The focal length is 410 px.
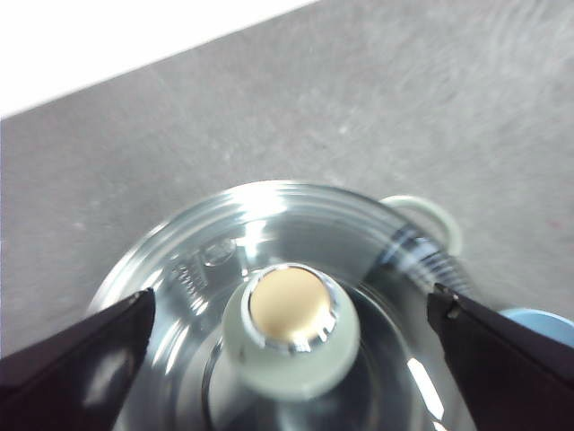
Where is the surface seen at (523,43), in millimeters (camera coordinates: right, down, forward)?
(357, -269, 636)

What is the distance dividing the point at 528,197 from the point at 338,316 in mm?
374

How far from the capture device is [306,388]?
0.193m

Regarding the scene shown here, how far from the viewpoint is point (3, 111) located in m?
0.542

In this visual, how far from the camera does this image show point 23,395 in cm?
7.5

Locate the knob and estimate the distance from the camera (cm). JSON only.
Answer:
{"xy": [291, 329], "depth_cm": 18.4}

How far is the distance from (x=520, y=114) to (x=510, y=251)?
0.222m

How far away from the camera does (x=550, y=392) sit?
0.081 metres

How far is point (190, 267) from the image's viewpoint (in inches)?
11.31

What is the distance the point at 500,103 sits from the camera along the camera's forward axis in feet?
1.827

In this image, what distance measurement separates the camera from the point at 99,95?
571 millimetres

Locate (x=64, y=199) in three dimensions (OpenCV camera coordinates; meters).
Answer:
(-0.262, -0.019, 0.467)

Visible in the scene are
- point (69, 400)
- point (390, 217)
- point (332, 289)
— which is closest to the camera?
point (69, 400)

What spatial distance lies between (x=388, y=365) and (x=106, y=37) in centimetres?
53.8

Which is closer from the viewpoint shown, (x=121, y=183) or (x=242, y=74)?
(x=121, y=183)

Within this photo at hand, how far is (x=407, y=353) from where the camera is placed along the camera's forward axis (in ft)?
1.024

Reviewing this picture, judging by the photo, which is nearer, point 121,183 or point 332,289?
point 332,289

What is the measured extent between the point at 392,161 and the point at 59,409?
0.459 m
